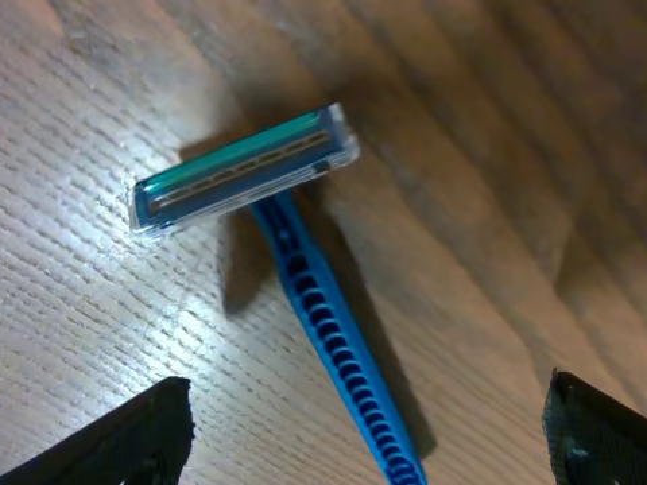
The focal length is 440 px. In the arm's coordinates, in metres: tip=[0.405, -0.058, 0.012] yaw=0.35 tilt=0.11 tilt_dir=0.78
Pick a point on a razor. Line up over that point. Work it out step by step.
Razor: at (309, 288)
Going straight down, the gripper lands at: (349, 355)
Error right in the picture ≈ -0.009 m
Error up in the picture ≈ 0.019 m
Picture right, in the arm's axes = (cos(yaw), sin(yaw)) = (cos(0.35), sin(0.35)) = (0.939, 0.343)
Picture up, in the arm's axes = (-sin(yaw), cos(yaw)) = (-0.343, 0.939)
Move = error right × picture right + error up × picture up = -0.009 × (0.939, 0.343) + 0.019 × (-0.343, 0.939) = (-0.015, 0.015) m
New position = tip + move = (0.405, -0.058) + (-0.015, 0.015) = (0.390, -0.043) m
Distance to move = √((-0.015)² + 0.015²) = 0.021 m
Lined up before moving (within 0.02 m)? 0.021 ≥ 0.02, so no
